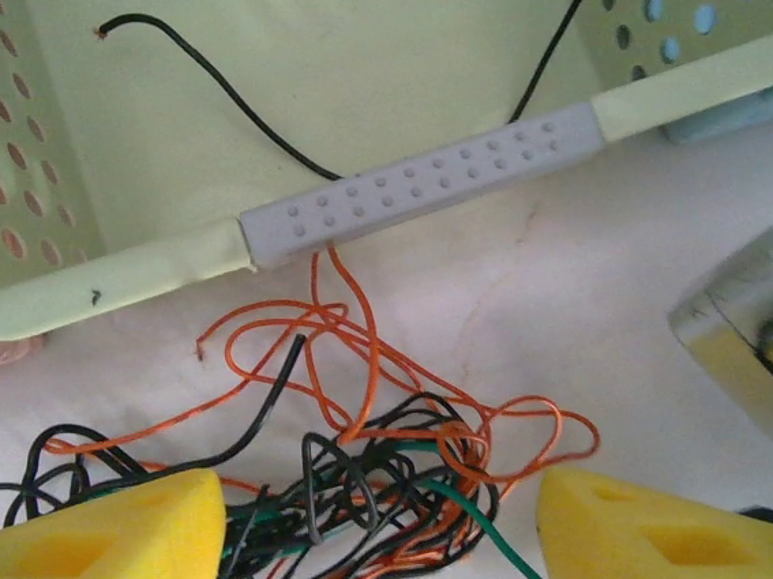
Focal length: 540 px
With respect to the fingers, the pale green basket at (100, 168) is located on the left.
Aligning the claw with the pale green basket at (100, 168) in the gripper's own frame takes 0.097 metres left and 0.032 metres up.
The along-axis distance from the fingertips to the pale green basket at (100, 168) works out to 0.117 metres.
